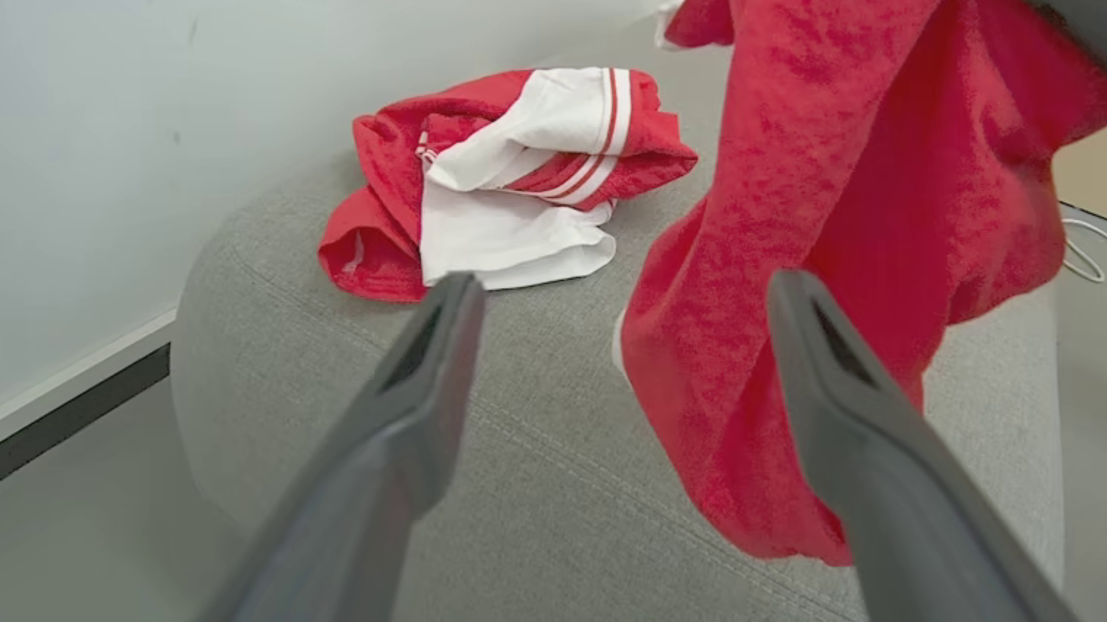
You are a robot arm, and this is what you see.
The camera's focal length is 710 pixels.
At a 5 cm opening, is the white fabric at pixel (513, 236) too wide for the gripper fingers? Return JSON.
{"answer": true}
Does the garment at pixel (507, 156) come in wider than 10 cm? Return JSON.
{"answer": true}
